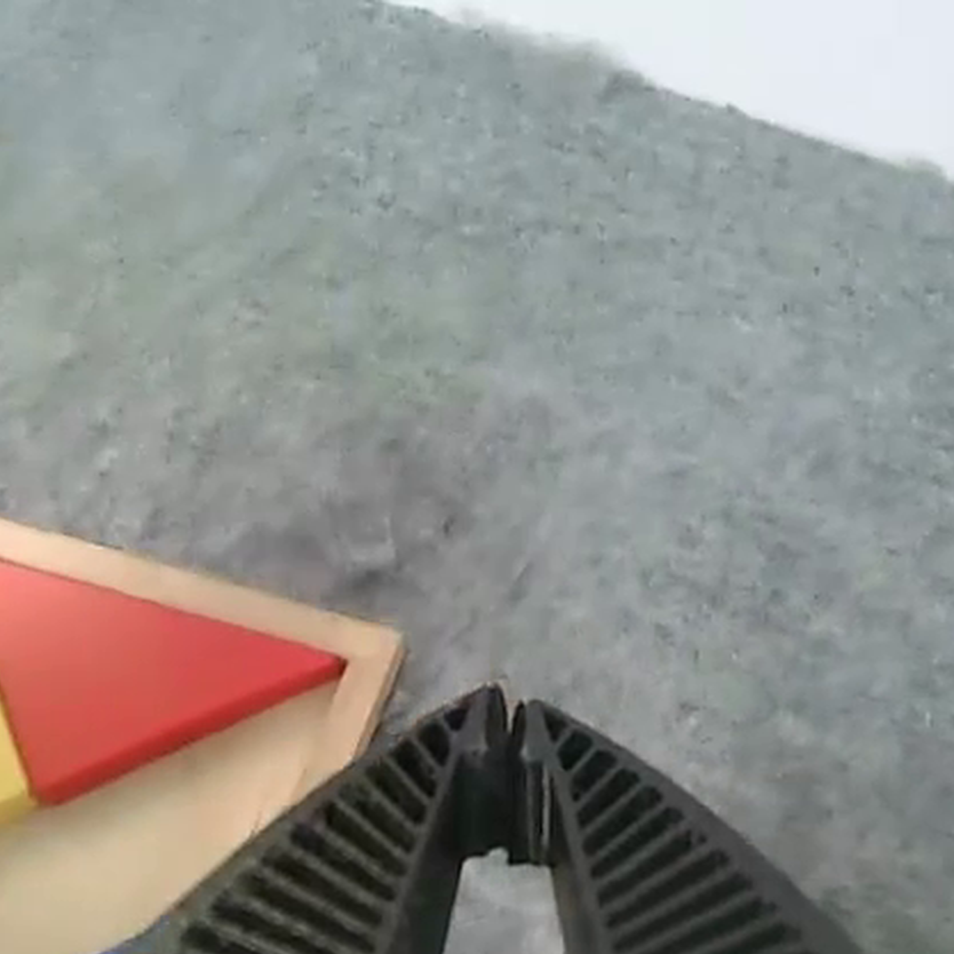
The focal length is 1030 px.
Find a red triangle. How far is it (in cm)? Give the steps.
Pixel: (113, 680)
Edges: (99, 784), (149, 603)
Size in pixels = √((149 - 99)² + (784 - 603)²) = 188 px
Physical size ≈ 4.2 cm
Distance from the camera = focal length · physical size / size in pixels = 1030 · 4.2 / 188 = 23.0 cm
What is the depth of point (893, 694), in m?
0.263
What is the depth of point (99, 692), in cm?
23.1
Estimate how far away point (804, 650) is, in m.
0.267
